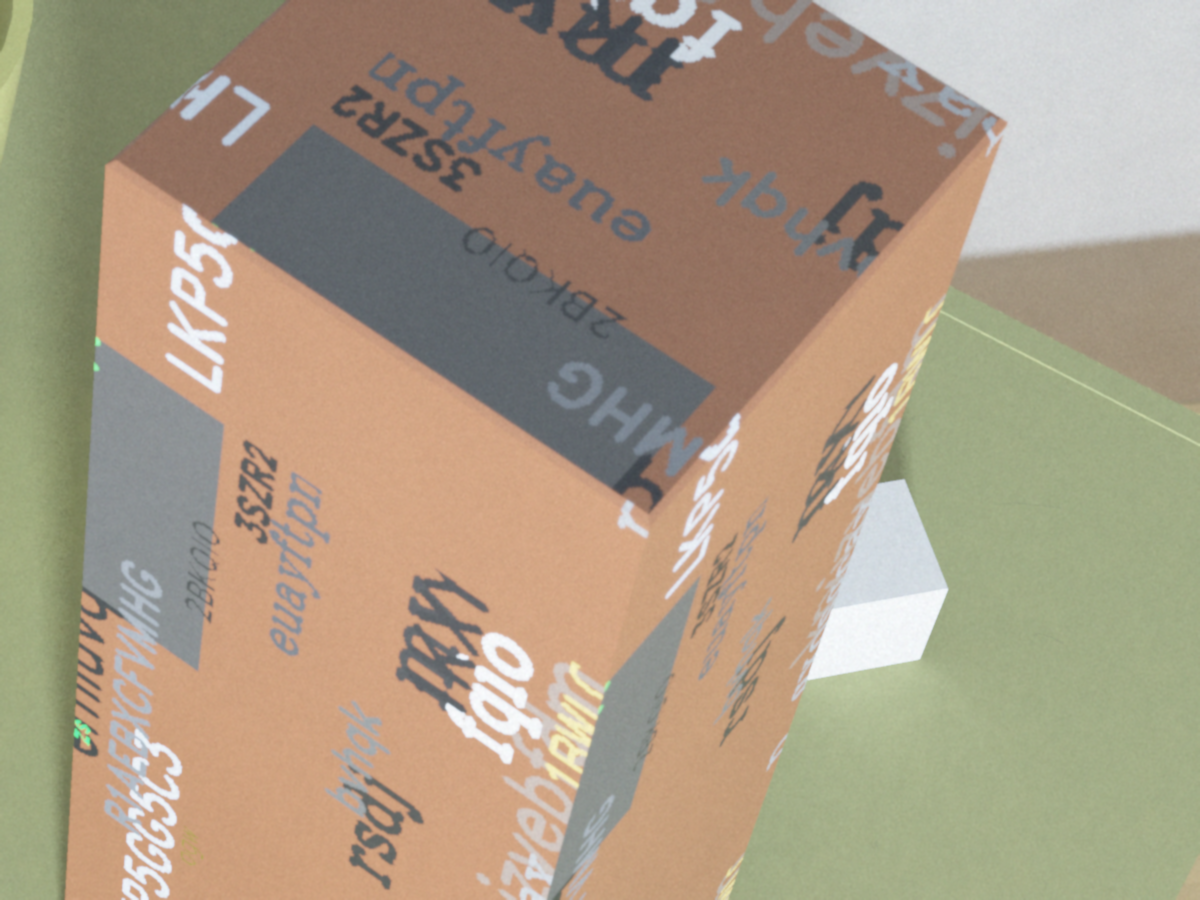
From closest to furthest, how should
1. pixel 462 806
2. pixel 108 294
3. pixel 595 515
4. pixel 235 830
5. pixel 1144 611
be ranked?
pixel 595 515
pixel 108 294
pixel 462 806
pixel 235 830
pixel 1144 611

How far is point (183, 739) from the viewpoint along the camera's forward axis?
49.8cm

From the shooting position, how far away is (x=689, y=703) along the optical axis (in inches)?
18.66

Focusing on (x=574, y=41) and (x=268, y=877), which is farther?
(x=268, y=877)

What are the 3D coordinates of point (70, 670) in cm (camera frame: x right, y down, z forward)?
(-8.6, 3.6, 61.0)

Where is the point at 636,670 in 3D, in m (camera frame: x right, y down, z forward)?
(0.004, 0.026, 0.434)

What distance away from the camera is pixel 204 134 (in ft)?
1.375

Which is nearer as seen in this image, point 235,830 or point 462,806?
point 462,806

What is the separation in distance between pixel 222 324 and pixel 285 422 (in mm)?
14

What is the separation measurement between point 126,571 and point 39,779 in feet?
0.427

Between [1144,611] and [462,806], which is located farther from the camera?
[1144,611]

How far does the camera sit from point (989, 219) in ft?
5.565

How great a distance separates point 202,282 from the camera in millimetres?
420

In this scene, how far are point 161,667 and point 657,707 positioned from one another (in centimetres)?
7.1

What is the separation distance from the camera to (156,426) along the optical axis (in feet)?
1.467

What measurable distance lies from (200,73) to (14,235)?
0.051 metres

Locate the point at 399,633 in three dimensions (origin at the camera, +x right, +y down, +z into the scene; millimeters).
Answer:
(-24, 22, 445)

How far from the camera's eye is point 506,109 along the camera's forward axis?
0.427m

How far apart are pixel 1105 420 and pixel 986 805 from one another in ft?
0.280

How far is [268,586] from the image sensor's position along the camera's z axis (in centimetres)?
45.6

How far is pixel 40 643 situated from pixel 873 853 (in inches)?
5.53

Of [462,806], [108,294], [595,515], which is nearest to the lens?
[595,515]

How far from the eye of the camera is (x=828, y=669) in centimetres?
62.8
